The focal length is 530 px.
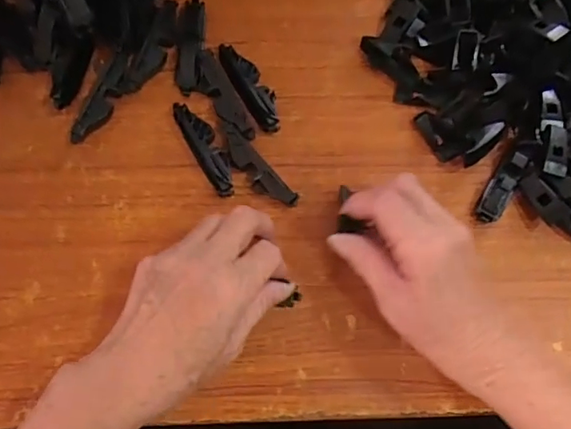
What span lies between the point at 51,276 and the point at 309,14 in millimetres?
286

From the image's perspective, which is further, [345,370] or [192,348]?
[345,370]

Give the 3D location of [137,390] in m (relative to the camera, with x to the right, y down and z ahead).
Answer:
(-0.078, 0.093, 0.278)

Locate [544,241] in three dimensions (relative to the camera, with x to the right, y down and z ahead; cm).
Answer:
(19.1, 2.0, 38.9)

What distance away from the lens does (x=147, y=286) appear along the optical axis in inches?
12.15

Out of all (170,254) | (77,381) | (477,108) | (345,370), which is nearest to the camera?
(77,381)

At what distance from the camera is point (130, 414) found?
277mm

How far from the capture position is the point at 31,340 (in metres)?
0.354

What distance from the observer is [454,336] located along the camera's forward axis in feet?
0.946

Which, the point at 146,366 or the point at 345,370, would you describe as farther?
the point at 345,370

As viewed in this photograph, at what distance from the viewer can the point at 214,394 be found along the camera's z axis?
34.9 centimetres

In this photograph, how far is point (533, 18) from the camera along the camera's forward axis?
0.399 m

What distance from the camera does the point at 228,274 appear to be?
0.303 m

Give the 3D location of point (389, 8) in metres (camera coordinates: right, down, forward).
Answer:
(0.085, -0.170, 0.433)

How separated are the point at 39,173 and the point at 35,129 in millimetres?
37

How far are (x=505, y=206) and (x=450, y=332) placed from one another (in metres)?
0.140

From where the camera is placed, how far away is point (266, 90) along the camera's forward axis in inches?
16.15

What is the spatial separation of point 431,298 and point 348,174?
0.445 ft

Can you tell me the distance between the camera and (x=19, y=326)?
1.167ft

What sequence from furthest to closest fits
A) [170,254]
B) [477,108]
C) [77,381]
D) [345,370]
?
1. [477,108]
2. [345,370]
3. [170,254]
4. [77,381]

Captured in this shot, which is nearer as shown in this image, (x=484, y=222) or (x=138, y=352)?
(x=138, y=352)

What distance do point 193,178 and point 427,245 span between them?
0.609 ft

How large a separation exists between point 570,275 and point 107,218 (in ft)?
1.109
